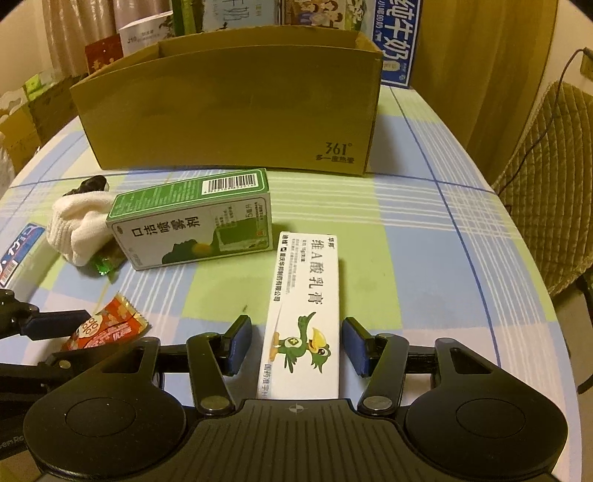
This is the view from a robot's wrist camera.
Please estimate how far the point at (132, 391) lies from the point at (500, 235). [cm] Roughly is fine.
Straight line: 31 centimeters.
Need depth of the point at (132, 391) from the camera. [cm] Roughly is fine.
Somewhere near 5 centimeters.
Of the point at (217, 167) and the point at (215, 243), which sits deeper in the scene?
That's the point at (217, 167).
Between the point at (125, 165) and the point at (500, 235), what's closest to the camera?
Going with the point at (500, 235).
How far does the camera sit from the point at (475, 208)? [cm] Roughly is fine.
Looks like 25 centimeters.
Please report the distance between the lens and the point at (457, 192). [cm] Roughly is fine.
26 centimeters or so.
